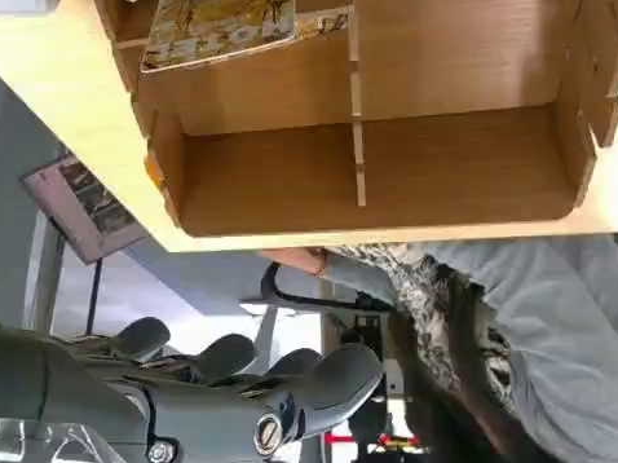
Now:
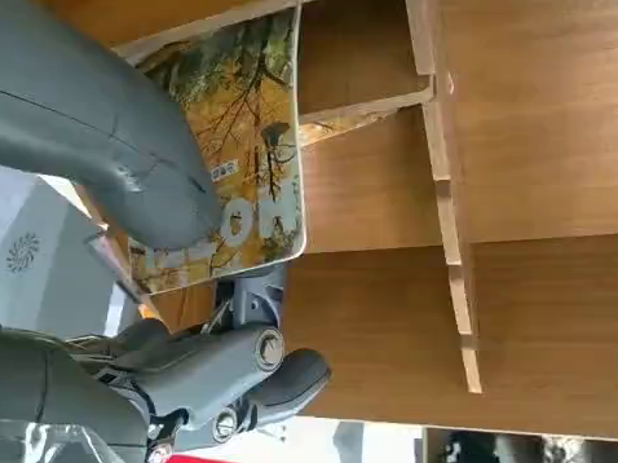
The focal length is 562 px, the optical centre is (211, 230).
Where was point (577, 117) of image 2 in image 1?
[421, 36]
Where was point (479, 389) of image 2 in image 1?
[363, 203]
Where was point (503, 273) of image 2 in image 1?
[379, 140]
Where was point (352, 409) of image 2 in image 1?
[286, 226]
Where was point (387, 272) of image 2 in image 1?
[307, 143]
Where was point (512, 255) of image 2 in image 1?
[384, 130]
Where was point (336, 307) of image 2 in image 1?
[274, 166]
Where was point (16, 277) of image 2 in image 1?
out of view
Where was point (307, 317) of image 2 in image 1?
[254, 174]
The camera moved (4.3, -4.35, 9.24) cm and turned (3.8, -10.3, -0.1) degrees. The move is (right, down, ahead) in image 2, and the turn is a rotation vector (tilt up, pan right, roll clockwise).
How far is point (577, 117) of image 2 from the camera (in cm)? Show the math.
Match in image 1: (421, 36)
Lens distortion: small
With the camera's turn undone = (421, 36) rotated by (-3.8, 10.3, 0.1) degrees = (540, 62)
Disparity in y = 62 - 117 = -55 px
Pixels from centre = 62 - 230 = -168 px
Depth = (focal length * move down - pixels from centre * move ahead) / disparity = (562 * (-4.35) - (-168) * 9.24) / (-55) = (-2444.7 - (-1552.32)) / (-55) = -892.38 / (-55) = 16.2 cm
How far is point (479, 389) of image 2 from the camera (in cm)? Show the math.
Match in image 1: (363, 203)
Lens distortion: small
With the camera's turn undone = (363, 203) rotated by (-3.8, 10.3, 0.1) degrees = (478, 240)
Disparity in y = 240 - 389 = -149 px
Pixels from centre = 240 - 230 = 10 px
Depth = (focal length * move down - pixels from centre * move ahead) / disparity = (562 * (-4.35) - 10 * 9.24) / (-149) = (-2444.7 - 92.4) / (-149) = -2537.1 / (-149) = 17.0 cm
